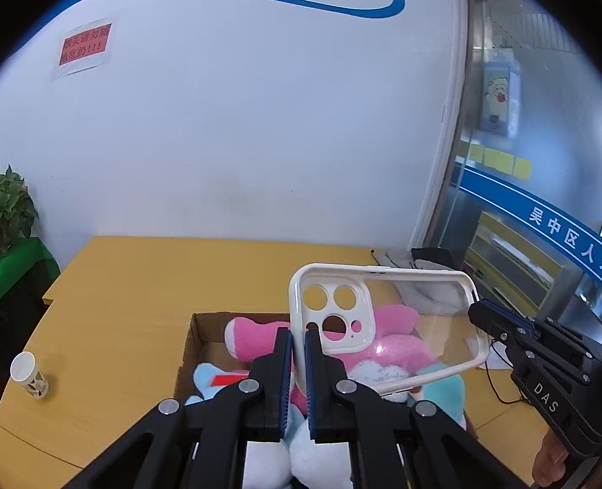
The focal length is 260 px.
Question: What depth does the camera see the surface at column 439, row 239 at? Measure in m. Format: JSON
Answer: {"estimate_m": 1.043}

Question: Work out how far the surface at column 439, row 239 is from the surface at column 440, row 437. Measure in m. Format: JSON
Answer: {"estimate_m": 1.155}

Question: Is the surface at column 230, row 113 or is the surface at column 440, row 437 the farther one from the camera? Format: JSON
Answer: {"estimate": "surface at column 230, row 113"}

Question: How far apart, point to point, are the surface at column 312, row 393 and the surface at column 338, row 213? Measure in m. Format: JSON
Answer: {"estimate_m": 0.877}

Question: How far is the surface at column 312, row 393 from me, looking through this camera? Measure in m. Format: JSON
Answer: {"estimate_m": 0.079}

